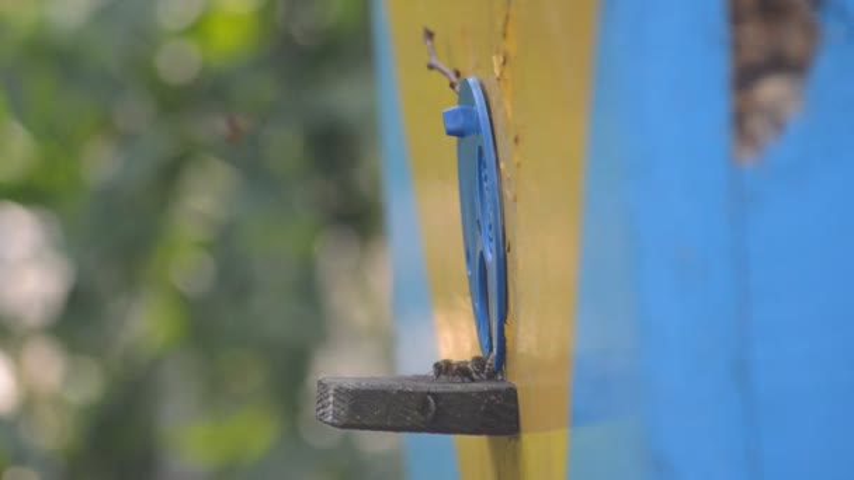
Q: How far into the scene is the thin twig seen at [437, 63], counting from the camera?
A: 115.8 centimetres.
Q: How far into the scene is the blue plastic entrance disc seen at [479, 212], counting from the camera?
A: 108.8 centimetres.
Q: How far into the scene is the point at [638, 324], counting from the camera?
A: 85.4 centimetres.
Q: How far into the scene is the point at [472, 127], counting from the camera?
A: 107.4 centimetres.
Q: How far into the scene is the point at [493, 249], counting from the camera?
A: 105.6 centimetres.
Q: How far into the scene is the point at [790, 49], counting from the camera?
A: 84.4 centimetres.
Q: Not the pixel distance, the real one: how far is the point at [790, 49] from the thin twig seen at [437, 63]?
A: 33.4 centimetres.
